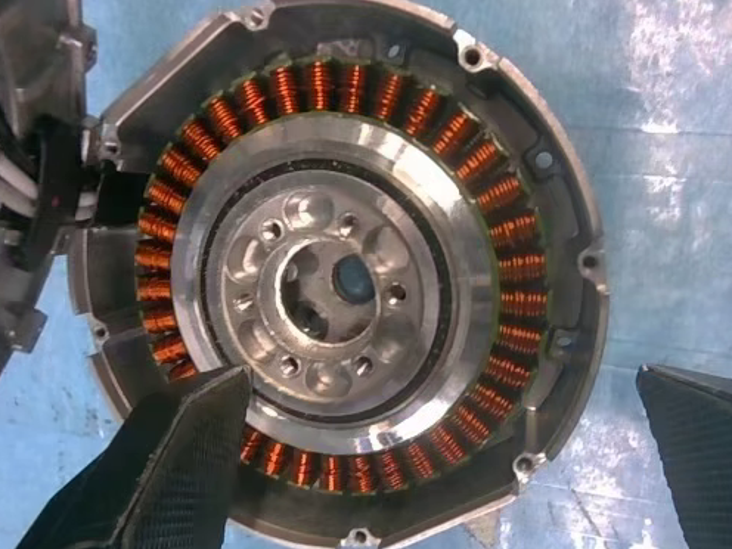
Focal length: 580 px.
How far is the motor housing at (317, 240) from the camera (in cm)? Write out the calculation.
Physical size ≈ 9.2 cm
Endpoints: (149, 72), (541, 464)
Apparent size = sqrt((541 - 149)^2 + (464 - 72)^2) = 554 px
Depth = focal length * physical size / apparent size = 580 * 9.2 / 554 = 9.6 cm
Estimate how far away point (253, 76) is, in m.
0.097
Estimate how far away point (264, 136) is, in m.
0.098
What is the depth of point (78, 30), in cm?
8.1
